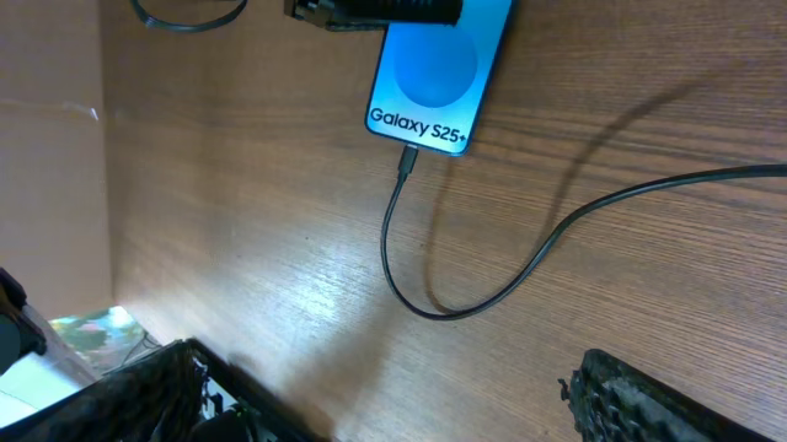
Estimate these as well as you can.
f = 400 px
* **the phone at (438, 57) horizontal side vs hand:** right
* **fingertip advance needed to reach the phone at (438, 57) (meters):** 0.220
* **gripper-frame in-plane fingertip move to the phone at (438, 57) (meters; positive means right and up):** 0.031, 0.060
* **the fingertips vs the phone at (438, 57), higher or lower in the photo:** lower
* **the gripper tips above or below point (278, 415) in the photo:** above
